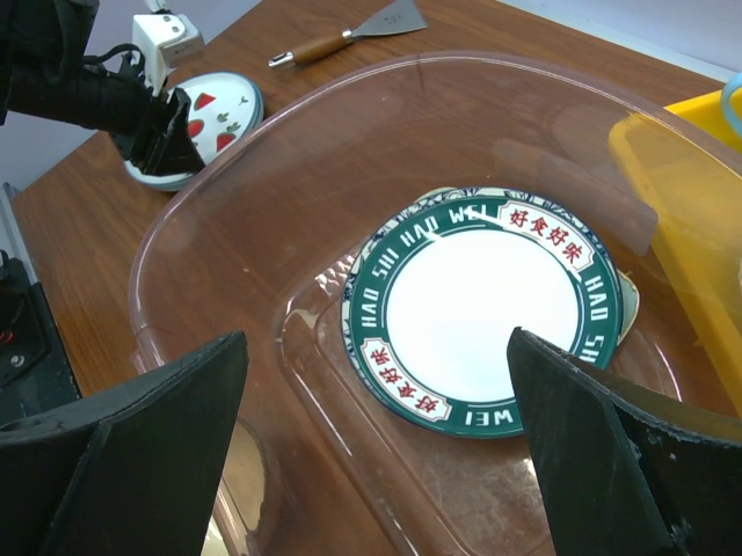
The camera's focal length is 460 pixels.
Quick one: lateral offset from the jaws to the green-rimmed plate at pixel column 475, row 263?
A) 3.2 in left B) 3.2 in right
B) 3.2 in right
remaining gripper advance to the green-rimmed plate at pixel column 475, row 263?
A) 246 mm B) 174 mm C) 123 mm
B) 174 mm
